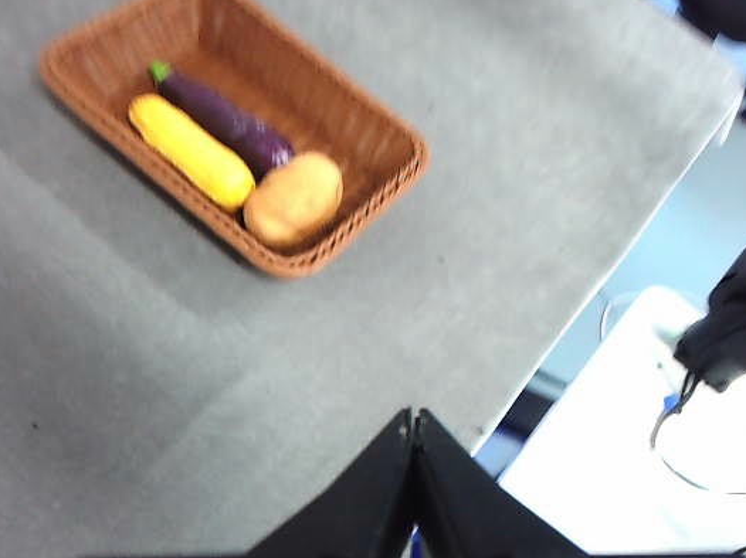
Along the camera's viewing axis, the long yellow vegetable seen at (192, 152) is 21 inches out.
Between the long yellow vegetable seen at (192, 152) and the potato seen at (292, 198), the distance is 4 inches.
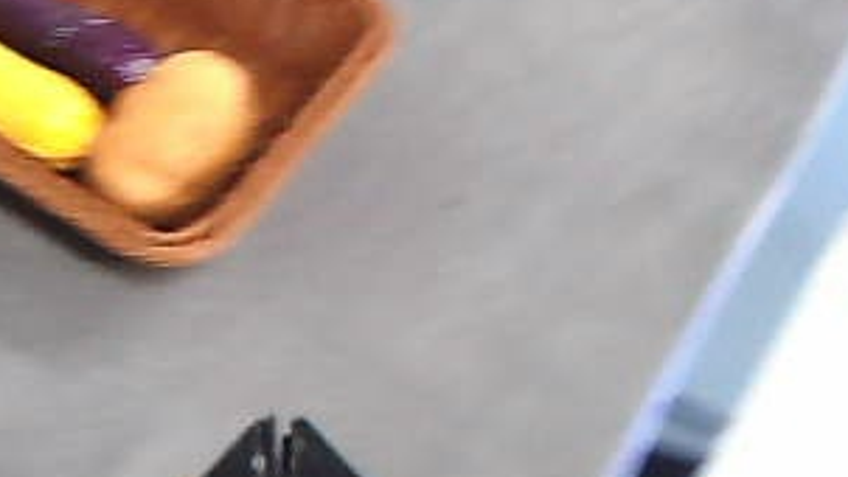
Along the camera's viewing axis, the potato seen at (178, 136) is 23 inches out.
